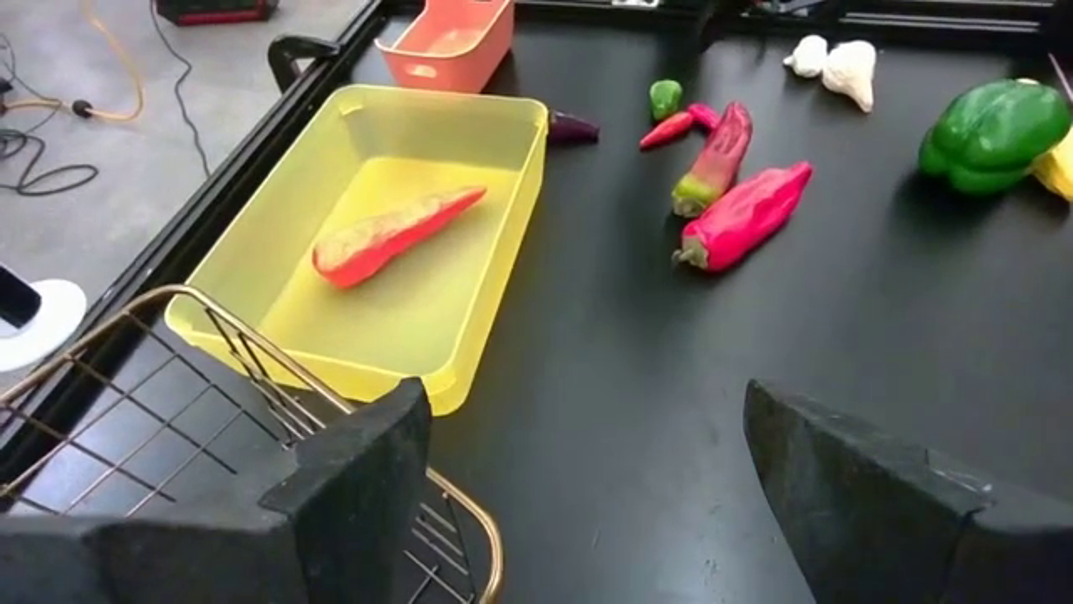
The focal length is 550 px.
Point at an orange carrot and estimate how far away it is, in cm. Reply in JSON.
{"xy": [394, 235], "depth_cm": 40.4}
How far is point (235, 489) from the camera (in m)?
0.063
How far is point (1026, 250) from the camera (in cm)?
39.2
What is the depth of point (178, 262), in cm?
43.2
